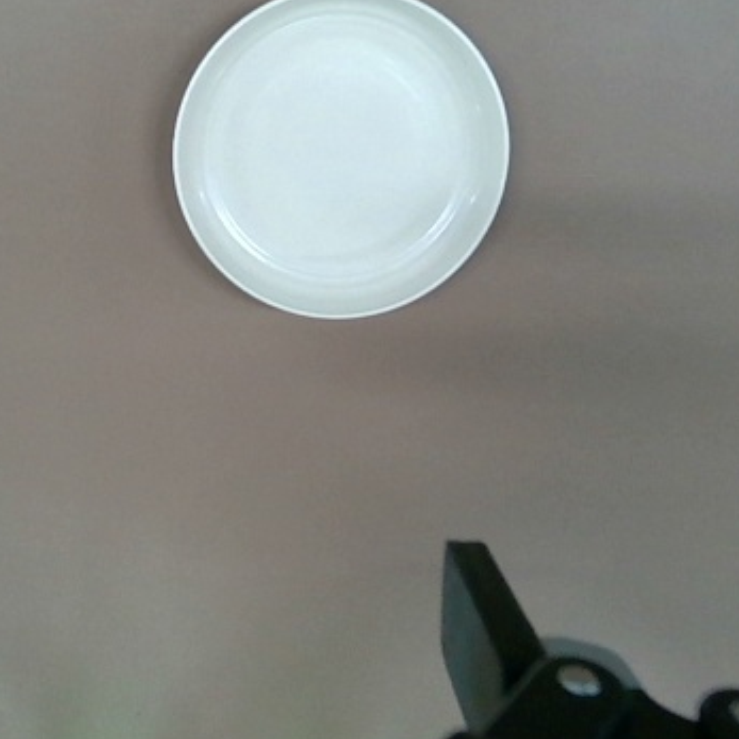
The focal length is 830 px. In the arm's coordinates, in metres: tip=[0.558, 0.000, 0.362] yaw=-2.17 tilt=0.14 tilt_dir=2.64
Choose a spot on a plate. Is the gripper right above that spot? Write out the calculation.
Plate: pixel (339, 143)
Spot straight below the gripper: (231, 209)
Offset right in the image ≈ 0.066 m
Offset up in the image ≈ 0.039 m
Image right, in the arm's axes = (cos(yaw), sin(yaw)) = (cos(-2.17), sin(-2.17)) = (-0.564, -0.826)
Image up, in the arm's axes = (-sin(yaw), cos(yaw)) = (0.826, -0.564)
Move = offset right · image right + offset up · image up = 0.066 · (-0.564, -0.826) + 0.039 · (0.826, -0.564) = (-0.005, -0.077) m
Target = tip + move = (0.558, 0.000) + (-0.005, -0.077) = (0.553, -0.077) m
Distance to move = √((-0.005)² + (-0.077)²) = 0.077 m
Lined up (within 0.02 m)? 0.077 ≥ 0.02, so no
